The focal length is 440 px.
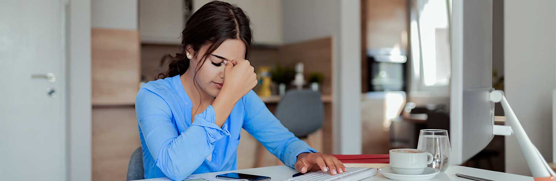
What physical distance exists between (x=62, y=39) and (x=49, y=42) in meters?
0.08

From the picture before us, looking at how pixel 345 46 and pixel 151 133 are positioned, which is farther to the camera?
pixel 345 46

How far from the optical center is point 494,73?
2.53m

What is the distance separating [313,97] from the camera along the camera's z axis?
3051 millimetres

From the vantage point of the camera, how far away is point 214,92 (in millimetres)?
1236

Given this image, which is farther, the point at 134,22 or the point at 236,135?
the point at 134,22

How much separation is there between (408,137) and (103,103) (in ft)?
10.4

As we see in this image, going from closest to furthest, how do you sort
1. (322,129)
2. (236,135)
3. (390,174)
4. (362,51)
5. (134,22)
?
(390,174) < (236,135) < (134,22) < (322,129) < (362,51)

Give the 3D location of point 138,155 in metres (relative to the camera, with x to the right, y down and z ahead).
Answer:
(-0.39, 0.18, 1.24)

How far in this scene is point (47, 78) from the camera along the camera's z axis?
2.55 metres

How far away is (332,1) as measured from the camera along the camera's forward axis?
360cm

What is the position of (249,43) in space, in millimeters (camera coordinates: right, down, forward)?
(-88, -142, 1340)

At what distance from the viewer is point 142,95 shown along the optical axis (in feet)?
3.77

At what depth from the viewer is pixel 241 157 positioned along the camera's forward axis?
3.12m

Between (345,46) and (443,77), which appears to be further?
(443,77)

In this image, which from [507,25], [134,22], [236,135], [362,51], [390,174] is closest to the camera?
[390,174]

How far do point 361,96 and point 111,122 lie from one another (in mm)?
2722

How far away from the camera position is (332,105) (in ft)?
11.5

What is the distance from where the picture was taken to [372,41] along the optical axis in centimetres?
482

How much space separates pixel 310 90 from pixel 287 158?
1.85 meters

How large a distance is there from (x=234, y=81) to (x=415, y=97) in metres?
4.24

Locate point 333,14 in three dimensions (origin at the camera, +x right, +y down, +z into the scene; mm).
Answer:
(449, -616, 3566)

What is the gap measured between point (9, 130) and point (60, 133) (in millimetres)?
304
